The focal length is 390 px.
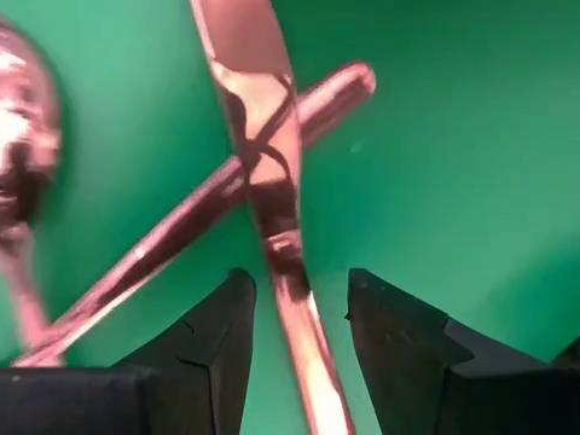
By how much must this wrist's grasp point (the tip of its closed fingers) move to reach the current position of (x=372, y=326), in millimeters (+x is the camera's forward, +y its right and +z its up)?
(-22, 16, -4)

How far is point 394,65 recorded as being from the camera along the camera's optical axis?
0.351 ft

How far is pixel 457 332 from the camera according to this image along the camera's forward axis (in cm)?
7.1

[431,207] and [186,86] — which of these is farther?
[431,207]

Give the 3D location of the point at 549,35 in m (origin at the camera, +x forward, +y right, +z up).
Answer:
(0.115, 0.073, 0.051)

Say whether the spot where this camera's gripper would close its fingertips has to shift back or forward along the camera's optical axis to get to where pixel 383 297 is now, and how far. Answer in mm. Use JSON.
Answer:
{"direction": "back", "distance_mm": 23}

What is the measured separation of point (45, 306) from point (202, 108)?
0.223ft

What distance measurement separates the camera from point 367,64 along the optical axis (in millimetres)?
105

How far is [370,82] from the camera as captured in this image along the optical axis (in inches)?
4.19

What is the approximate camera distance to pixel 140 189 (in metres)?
0.099

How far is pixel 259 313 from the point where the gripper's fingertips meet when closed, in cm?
1.5

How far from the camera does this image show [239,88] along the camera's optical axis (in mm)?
99

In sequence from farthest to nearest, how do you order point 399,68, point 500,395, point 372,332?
point 399,68 > point 372,332 > point 500,395

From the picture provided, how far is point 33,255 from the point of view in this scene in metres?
0.097

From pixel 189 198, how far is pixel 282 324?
0.047m

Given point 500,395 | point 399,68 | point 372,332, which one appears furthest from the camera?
point 399,68

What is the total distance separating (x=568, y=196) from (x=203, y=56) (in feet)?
0.395

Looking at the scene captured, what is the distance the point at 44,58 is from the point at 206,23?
0.128ft

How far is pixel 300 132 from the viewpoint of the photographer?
0.344 ft

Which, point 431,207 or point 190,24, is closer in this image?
point 190,24

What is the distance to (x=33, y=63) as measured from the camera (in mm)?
86

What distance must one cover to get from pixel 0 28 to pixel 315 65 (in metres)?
0.075

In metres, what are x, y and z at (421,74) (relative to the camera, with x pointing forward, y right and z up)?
(0.109, 0.035, 0.039)

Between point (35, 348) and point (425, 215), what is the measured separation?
0.118m

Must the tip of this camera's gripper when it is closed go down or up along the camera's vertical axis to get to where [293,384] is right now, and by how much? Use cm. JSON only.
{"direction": "down", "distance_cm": 3.3}

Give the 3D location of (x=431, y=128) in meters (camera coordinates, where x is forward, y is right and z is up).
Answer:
(0.114, 0.040, 0.025)

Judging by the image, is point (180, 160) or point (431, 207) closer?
point (180, 160)
